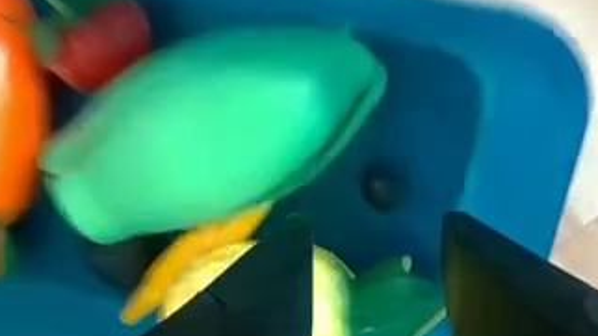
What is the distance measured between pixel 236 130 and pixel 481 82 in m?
0.076

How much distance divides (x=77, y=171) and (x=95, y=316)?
69 millimetres

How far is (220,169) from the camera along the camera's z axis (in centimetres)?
15.5

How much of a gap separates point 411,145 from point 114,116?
0.086 m

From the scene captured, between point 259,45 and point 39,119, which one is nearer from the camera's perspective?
point 259,45

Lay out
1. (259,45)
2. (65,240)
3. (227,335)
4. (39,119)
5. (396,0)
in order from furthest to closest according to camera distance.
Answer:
(65,240) → (39,119) → (259,45) → (396,0) → (227,335)

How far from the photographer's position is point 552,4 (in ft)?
0.562

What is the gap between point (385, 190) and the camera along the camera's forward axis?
18.7 centimetres

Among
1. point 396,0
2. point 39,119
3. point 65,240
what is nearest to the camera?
point 396,0

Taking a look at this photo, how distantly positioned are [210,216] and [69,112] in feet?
0.202

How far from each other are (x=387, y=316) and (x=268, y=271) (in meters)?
0.097

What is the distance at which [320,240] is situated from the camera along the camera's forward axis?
196mm

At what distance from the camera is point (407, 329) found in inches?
6.72

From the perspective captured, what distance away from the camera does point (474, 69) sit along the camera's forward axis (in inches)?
6.94

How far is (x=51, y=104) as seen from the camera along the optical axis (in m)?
0.187

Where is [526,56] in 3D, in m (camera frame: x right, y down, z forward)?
(0.048, -0.023, 0.122)

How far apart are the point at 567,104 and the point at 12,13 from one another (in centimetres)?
14.9

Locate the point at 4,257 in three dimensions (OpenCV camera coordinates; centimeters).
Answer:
(-9.1, 2.7, 19.2)

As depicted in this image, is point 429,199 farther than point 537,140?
Yes

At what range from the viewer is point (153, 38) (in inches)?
7.14

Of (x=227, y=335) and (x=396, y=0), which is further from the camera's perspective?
(x=396, y=0)

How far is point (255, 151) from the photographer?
15.3 centimetres

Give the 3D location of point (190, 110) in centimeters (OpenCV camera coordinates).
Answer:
(-2.7, -1.4, 15.0)
